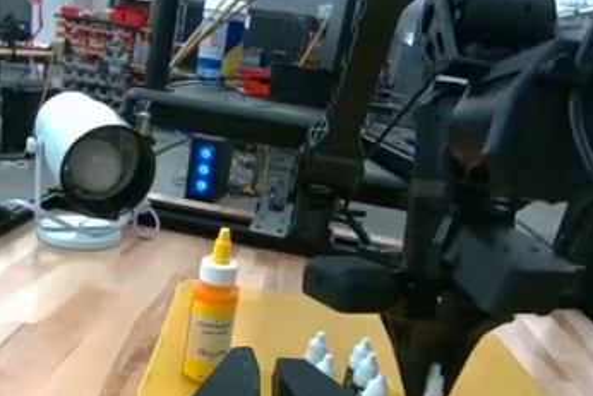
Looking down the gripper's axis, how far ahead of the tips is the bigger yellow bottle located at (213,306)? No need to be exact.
29 cm
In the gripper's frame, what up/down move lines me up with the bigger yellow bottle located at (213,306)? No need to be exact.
11 cm down
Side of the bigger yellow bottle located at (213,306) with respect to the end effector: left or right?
left
